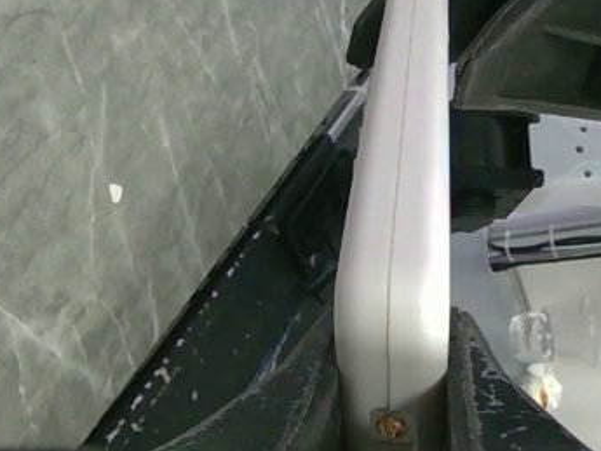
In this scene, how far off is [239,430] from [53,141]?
0.308 m

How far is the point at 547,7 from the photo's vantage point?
0.675 ft

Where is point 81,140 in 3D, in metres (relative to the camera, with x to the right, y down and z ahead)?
(-0.102, -0.041, 0.384)

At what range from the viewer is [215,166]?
0.468 meters

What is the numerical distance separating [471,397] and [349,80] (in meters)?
0.563

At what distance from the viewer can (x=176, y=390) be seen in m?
0.411

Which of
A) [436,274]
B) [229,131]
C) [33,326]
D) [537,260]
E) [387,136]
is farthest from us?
[537,260]

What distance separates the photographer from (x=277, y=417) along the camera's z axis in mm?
91

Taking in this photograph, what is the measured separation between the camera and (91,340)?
1.213 feet

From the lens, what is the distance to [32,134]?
362 millimetres

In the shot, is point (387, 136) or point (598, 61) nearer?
point (387, 136)

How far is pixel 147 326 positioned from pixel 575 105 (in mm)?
252

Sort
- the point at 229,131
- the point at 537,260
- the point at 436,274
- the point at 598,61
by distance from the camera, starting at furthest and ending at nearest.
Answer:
the point at 537,260, the point at 229,131, the point at 598,61, the point at 436,274

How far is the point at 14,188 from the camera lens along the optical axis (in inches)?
13.76

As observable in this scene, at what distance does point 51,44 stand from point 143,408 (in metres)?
0.180

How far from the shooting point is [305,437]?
8.4 centimetres

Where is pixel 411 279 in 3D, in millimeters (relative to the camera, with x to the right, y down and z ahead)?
(16, 7, 104)

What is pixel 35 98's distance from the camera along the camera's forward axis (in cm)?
36.7

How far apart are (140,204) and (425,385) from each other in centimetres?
32.4

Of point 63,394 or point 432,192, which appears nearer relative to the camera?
point 432,192

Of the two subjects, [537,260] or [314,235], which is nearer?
[314,235]

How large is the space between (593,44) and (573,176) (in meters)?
0.287

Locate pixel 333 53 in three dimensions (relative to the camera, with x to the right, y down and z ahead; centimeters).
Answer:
(2.9, -14.1, 62.1)
